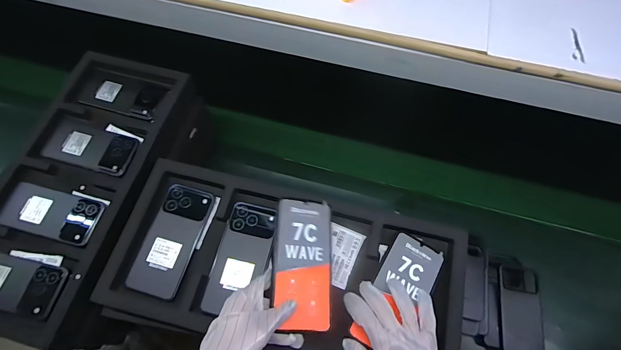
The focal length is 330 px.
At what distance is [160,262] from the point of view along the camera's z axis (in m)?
0.481

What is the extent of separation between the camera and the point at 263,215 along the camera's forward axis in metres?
0.507

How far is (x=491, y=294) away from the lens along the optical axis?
0.653 m

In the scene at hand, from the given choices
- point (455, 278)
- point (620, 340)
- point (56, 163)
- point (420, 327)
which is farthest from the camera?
point (620, 340)

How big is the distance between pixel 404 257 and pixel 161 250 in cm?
35.1

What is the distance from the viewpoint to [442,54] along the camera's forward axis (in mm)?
451

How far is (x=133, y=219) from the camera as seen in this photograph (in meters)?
0.496

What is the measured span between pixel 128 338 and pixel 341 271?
0.728m

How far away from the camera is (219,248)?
49.0cm

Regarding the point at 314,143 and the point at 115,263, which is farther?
the point at 314,143

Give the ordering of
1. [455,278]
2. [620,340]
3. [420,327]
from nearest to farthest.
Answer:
[420,327], [455,278], [620,340]

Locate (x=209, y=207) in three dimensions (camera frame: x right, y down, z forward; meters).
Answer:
(-0.156, 0.051, 0.516)

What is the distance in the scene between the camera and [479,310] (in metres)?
0.627

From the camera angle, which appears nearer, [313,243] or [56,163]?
[313,243]

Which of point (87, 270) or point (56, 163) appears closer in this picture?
point (87, 270)

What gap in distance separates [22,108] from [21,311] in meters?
0.639

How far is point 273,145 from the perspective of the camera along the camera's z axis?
0.921 m

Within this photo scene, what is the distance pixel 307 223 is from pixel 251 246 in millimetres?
105

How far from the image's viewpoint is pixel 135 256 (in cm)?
48.3

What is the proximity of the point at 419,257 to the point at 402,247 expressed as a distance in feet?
0.087

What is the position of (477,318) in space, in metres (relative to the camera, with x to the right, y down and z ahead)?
(0.311, 0.267, 0.622)

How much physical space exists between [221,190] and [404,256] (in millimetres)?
292

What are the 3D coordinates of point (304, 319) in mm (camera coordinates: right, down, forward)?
(-7, 175, 404)
